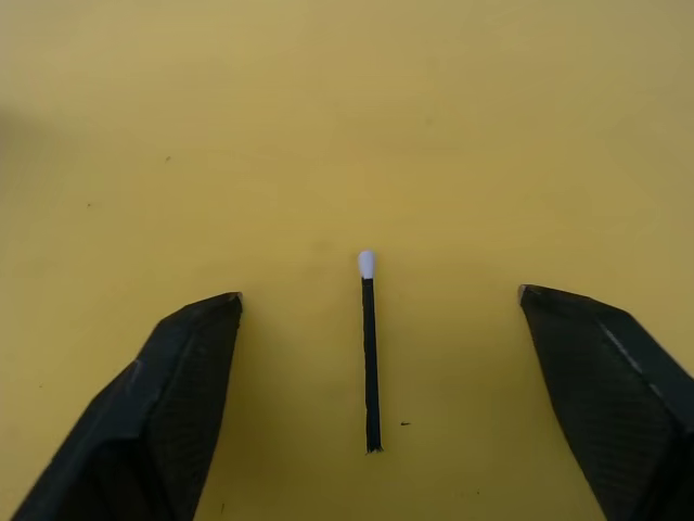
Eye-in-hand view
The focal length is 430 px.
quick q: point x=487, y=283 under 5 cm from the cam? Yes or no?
no

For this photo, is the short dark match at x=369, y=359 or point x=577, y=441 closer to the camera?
point x=577, y=441

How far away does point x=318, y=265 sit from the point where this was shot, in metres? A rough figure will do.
0.11 m

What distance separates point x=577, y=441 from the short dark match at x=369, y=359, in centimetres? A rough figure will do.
4 cm

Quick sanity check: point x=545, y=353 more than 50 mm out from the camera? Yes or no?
yes

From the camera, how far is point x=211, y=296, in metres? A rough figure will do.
0.10 m

